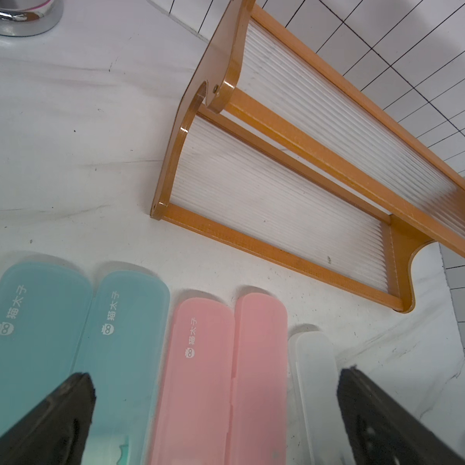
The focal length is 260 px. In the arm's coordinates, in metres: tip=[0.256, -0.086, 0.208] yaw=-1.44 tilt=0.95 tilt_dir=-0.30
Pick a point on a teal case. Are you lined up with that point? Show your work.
Teal case: pixel (119, 355)
Going straight down, the gripper lands at: (108, 356)
Error right in the image ≈ 0.009 m
Error up in the image ≈ 0.000 m
Image right, in the arm's axes = (cos(yaw), sin(yaw)) = (cos(-1.44), sin(-1.44)) = (0.130, -0.991)
Image up, in the arm's axes = (-sin(yaw), cos(yaw)) = (0.991, 0.130)
Move = error right * image right + error up * image up = 0.009 * (0.130, -0.991) + 0.000 * (0.991, 0.130) = (0.001, -0.009) m
Goal = tip + move = (0.256, -0.086) + (0.001, -0.009) = (0.257, -0.095) m
Length of the move = sqrt(0.001^2 + (-0.009)^2) = 0.009 m
Lined up (within 0.02 m)? 0.009 < 0.02, so yes
